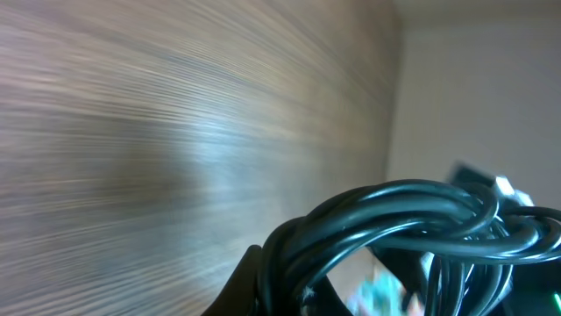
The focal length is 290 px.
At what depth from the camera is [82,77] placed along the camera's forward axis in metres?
0.186

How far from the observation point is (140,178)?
8.99 inches

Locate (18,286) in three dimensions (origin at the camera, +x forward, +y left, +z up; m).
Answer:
(0.173, 0.161, -0.078)

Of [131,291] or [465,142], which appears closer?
[131,291]

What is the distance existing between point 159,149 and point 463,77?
35.40 inches

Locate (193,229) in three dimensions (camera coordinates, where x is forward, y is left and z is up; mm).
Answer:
(281, 87, -70)

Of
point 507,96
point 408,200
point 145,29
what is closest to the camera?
point 408,200

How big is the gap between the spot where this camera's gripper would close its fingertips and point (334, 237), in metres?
0.022

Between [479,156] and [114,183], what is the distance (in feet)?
2.998

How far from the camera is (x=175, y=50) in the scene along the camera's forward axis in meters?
0.240

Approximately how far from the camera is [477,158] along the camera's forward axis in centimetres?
80.8

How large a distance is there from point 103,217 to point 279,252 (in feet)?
0.598

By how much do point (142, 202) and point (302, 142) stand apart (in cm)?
26.2

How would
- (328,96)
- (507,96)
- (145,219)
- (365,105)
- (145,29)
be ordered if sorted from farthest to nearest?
1. (507,96)
2. (365,105)
3. (328,96)
4. (145,219)
5. (145,29)

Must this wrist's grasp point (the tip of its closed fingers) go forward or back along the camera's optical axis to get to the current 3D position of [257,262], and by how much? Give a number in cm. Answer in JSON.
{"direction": "back", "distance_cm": 1.7}

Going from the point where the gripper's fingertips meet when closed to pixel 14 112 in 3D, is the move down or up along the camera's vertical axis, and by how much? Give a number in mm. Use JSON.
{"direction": "up", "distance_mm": 60}

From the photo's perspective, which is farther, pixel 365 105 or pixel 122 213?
pixel 365 105

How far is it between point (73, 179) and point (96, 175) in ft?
0.048

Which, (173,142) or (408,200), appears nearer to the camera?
(408,200)

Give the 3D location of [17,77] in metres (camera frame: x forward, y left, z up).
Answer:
(0.160, 0.150, 0.046)

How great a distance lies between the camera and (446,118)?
0.849 metres

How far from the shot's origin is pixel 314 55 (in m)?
0.434

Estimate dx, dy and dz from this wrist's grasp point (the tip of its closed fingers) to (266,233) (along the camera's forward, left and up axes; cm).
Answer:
(29.4, 2.0, -6.8)

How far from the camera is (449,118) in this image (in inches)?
33.33

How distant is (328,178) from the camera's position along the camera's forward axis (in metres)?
0.538

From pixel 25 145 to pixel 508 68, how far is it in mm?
1016

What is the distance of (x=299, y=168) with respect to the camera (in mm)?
440
